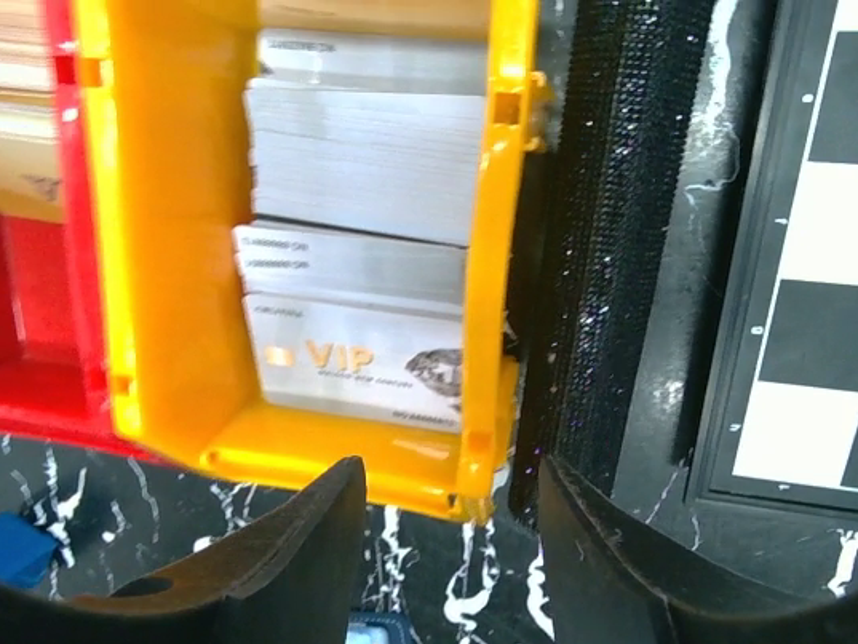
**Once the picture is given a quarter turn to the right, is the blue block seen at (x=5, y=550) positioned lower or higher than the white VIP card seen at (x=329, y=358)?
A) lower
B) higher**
B) higher

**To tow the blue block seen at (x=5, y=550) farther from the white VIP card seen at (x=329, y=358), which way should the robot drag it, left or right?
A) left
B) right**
A) left

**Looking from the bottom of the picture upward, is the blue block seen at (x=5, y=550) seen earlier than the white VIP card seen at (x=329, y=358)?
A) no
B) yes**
B) yes

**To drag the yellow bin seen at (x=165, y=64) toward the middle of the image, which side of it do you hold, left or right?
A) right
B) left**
A) right

